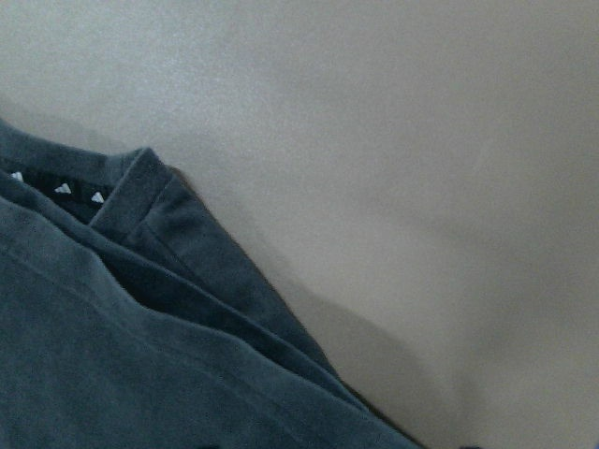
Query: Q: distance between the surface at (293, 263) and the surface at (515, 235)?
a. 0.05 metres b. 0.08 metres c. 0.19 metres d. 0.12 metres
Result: b
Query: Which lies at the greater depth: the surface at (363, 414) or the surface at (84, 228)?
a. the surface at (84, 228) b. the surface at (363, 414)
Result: a
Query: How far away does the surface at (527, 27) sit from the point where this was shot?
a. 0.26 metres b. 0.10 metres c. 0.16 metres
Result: c
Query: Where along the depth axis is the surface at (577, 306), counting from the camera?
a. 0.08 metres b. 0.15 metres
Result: b
